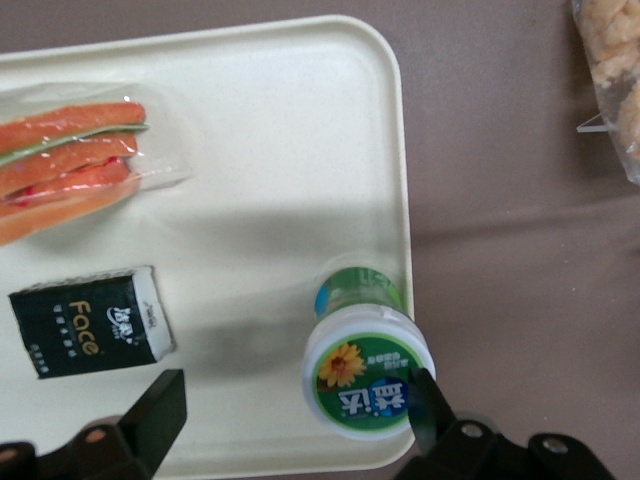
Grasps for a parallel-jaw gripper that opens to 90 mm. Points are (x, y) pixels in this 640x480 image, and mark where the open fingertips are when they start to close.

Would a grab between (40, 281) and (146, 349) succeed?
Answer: No

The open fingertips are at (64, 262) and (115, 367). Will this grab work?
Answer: Yes

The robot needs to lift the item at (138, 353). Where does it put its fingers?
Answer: [[86, 256], [120, 370]]

